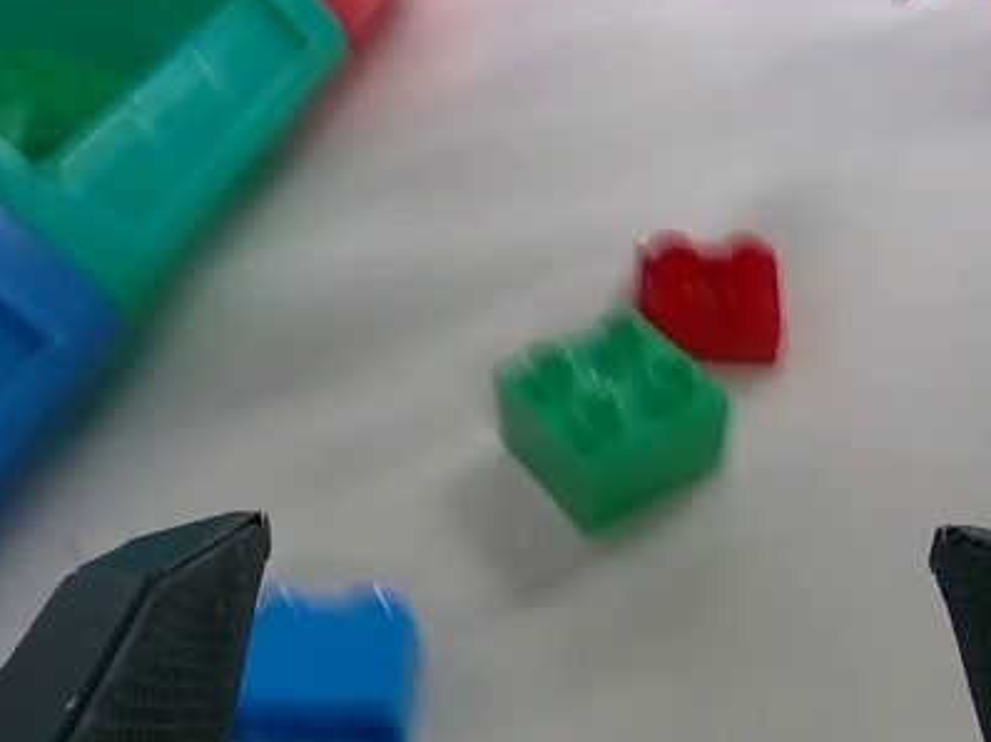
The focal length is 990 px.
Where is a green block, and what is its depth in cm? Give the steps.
Position in the image: (613, 419)
Endpoints: (522, 461), (699, 369)
Size in pixels = √((699 - 522)² + (461 - 369)²) = 199 px
Real size ≈ 3.8 cm
Distance = focal length × real size / size in pixels = 990 × 3.8 / 199 = 18.9 cm
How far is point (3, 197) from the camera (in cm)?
18.2
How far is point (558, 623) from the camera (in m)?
0.171
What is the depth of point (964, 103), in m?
0.282
